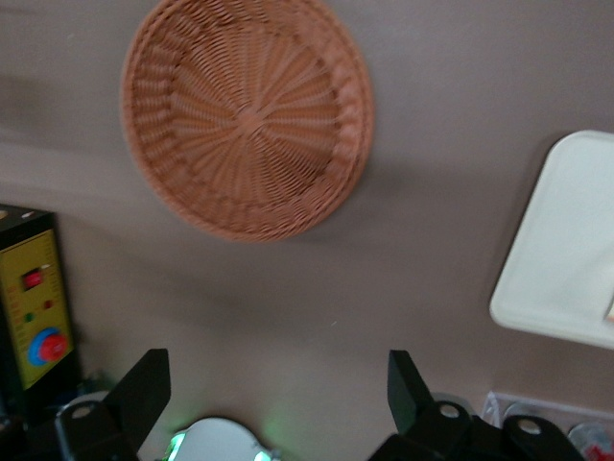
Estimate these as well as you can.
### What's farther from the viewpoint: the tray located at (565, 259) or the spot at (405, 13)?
tray located at (565, 259)

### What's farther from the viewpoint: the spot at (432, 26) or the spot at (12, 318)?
spot at (12, 318)

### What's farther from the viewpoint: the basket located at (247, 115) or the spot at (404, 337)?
spot at (404, 337)

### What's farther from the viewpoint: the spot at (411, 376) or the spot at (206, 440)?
spot at (206, 440)

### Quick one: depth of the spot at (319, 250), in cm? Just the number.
52.3

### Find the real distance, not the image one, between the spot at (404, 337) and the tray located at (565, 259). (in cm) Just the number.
23.6

